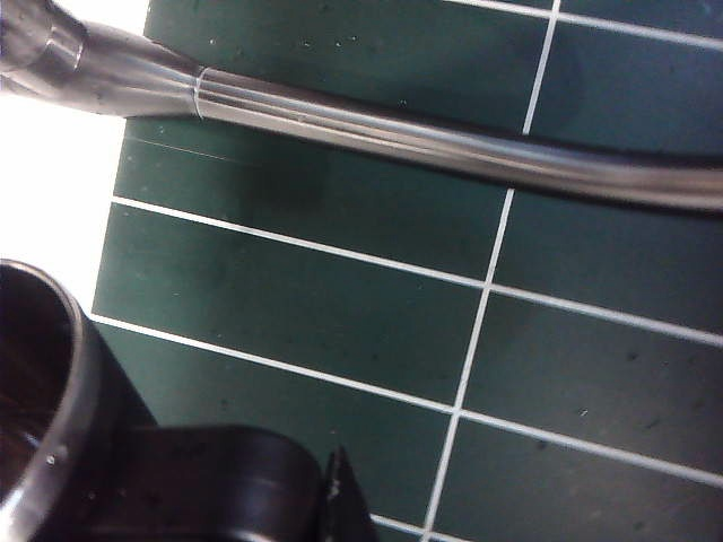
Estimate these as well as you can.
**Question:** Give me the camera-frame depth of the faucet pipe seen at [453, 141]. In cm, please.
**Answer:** 21.5 centimetres

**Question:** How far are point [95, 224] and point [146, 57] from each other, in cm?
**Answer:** 13.7 centimetres

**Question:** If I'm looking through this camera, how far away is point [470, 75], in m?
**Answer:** 0.295 metres

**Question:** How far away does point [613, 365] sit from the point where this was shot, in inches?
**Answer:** 11.6 inches

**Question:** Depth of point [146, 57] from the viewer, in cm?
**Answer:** 22.7 centimetres

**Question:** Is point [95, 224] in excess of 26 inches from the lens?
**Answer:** No

